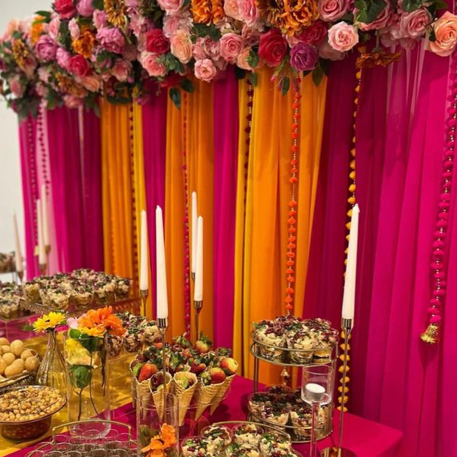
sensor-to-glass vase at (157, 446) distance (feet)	5
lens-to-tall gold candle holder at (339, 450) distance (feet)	5
